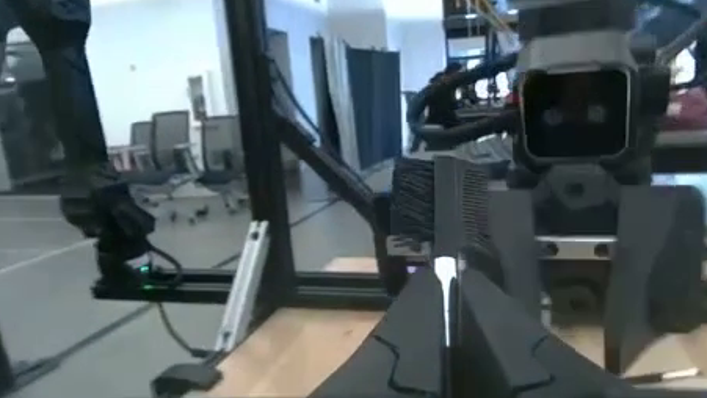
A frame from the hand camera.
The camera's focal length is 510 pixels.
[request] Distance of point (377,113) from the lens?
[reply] 4.86 m
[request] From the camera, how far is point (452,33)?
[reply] 4.79 m
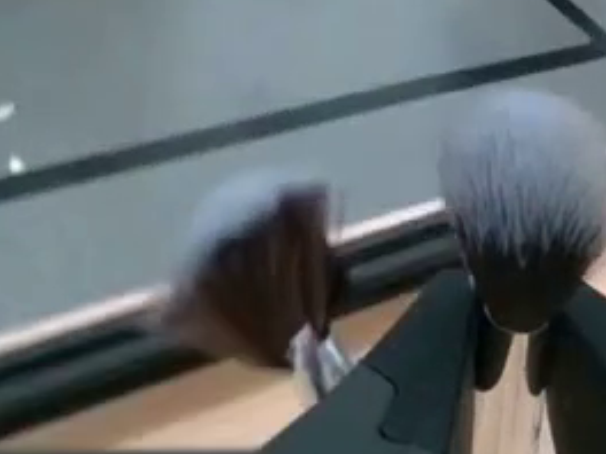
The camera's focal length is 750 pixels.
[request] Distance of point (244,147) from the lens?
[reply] 1.61 m
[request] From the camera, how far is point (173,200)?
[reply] 1.51 m
